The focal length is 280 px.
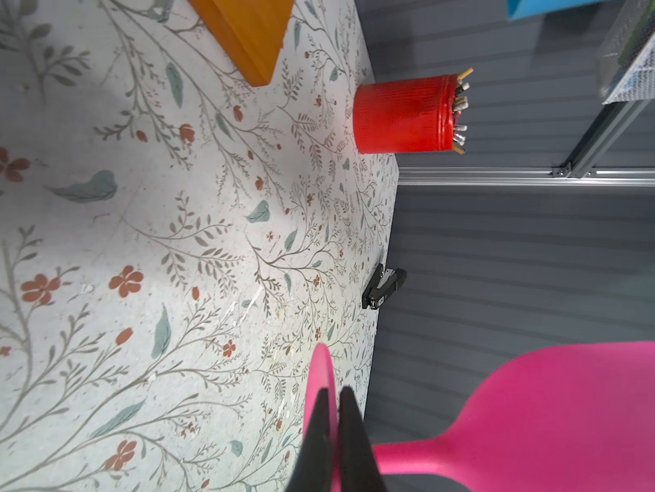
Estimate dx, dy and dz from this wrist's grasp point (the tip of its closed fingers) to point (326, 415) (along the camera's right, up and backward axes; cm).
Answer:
(-0.2, 0.6, 1.6)

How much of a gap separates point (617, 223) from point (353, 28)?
75.6 cm

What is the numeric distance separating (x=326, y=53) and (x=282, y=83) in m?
0.117

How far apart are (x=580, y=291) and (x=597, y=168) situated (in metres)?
0.297

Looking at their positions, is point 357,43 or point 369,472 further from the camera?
point 357,43

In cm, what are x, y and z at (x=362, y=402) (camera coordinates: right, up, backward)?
(8.4, -35.0, -65.7)

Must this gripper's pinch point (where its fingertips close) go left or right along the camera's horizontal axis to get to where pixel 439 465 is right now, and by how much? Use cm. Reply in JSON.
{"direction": "right", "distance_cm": 4.0}

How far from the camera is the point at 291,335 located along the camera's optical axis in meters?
0.331

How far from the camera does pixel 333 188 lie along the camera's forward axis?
40.5cm

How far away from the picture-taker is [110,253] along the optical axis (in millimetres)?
150

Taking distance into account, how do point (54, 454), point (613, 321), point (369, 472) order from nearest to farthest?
point (369, 472) → point (54, 454) → point (613, 321)

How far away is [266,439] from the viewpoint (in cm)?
30.2

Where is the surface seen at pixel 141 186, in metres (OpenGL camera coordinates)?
(-0.107, 0.032, -0.161)

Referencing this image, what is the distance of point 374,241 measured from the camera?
2.102ft

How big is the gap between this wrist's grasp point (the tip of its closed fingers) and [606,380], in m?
0.101

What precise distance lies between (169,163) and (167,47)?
63mm

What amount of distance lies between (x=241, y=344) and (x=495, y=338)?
0.685m

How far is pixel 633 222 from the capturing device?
2.109 ft

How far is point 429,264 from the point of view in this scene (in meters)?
0.803

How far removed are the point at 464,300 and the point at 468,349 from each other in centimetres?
12.0

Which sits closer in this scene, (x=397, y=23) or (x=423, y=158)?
(x=397, y=23)

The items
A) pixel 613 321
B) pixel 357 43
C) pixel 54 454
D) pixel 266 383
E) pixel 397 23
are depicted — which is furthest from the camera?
pixel 613 321

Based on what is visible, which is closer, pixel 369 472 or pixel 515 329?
pixel 369 472

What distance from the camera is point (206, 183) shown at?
20.2 cm

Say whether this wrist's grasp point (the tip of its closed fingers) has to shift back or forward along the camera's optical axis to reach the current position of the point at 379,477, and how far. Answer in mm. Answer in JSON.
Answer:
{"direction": "back", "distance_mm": 34}

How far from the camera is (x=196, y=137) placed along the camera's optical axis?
0.625 ft

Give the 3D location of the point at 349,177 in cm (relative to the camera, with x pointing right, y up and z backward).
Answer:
(3.8, 10.7, -46.1)
